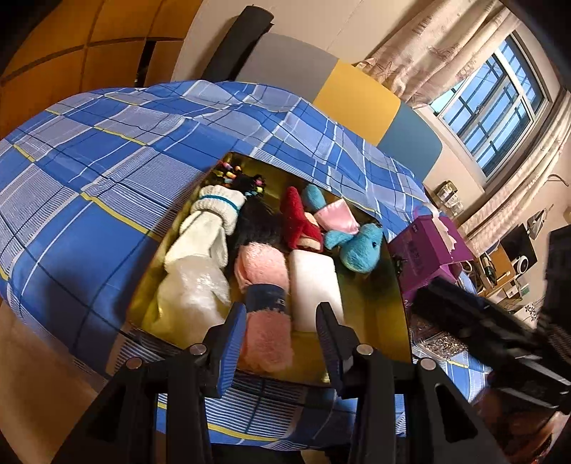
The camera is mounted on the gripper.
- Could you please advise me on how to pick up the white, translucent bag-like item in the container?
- Pinch it gently from above and lift slowly, as it looks thin and could tear.
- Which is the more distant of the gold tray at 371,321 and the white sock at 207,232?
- The gold tray.
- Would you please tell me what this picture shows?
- A dark gripper is poised near a gold-lined container of assorted soft-looking items, set on a blue plaid cloth in a room with a window.
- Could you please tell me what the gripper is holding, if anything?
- The gripper does not appear to be holding anything.
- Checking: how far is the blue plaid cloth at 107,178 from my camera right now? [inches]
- Approx. 8.9 in.
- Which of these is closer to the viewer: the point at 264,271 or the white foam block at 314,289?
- The point at 264,271.
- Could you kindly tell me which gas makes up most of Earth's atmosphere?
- Nitrogen
